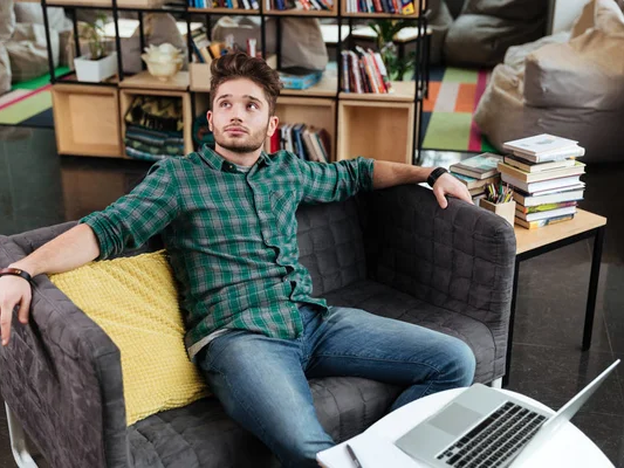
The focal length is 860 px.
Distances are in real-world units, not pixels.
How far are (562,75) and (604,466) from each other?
12.1 ft

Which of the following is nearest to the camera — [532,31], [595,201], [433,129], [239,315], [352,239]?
[239,315]

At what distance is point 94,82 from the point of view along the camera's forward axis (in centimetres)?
519

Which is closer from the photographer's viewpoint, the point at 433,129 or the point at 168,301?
the point at 168,301

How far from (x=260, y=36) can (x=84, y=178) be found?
1.34 metres

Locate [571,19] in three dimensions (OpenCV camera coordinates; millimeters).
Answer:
(2061, -1704, 6762)

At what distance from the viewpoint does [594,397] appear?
2773 millimetres

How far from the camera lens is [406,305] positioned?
258 cm

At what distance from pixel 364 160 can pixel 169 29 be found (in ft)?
10.5

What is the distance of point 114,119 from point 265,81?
10.6 feet

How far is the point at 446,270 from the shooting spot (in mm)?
2554

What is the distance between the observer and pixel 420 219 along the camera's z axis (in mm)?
2584

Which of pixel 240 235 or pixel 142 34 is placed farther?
pixel 142 34

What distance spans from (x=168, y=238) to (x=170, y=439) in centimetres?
57

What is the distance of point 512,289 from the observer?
2.49 meters

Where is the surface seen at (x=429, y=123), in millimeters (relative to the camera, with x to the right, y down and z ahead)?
(835, -789, 6096)

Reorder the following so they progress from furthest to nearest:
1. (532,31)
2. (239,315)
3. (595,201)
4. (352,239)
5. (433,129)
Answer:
1. (532,31)
2. (433,129)
3. (595,201)
4. (352,239)
5. (239,315)

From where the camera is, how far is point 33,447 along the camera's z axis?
250 centimetres

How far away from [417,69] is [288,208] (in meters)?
2.57

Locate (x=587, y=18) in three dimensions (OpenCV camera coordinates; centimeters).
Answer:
(189, -149, 587)

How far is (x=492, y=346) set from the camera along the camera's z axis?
7.94ft

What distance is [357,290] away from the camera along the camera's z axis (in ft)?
8.79

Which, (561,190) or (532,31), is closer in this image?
(561,190)
